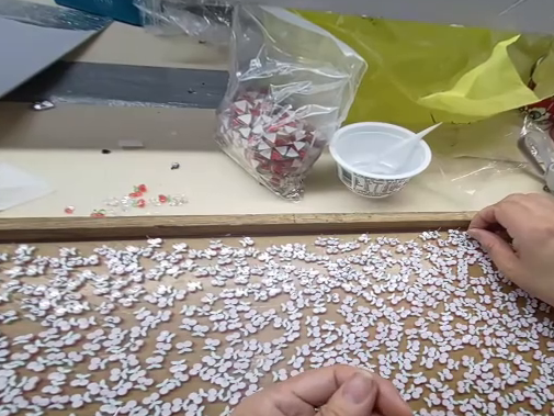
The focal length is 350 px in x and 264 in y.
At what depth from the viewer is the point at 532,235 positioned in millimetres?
197

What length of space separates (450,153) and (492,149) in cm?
5.6

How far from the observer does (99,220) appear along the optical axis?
0.970 feet

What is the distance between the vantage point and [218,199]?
1.082ft

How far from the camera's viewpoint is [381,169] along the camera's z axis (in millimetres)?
338

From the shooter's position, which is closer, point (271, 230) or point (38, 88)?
point (271, 230)

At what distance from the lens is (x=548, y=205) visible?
0.725 feet

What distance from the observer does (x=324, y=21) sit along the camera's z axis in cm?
36.7

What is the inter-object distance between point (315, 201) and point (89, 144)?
0.212 m

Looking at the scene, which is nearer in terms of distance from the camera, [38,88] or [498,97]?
[498,97]

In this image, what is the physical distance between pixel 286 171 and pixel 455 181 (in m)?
0.171

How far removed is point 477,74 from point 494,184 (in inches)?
5.75

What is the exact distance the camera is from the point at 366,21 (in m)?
0.368

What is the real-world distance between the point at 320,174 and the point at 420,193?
0.101 m

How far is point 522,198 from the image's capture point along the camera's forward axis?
23.6cm

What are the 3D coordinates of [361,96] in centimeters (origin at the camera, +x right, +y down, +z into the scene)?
(8.4, -14.4, 36.0)

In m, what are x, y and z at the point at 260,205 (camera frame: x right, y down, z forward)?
(-0.012, -0.002, 0.322)

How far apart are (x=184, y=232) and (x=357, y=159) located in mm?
168

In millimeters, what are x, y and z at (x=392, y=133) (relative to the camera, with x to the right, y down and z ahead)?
(102, -88, 311)

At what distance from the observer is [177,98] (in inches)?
17.27
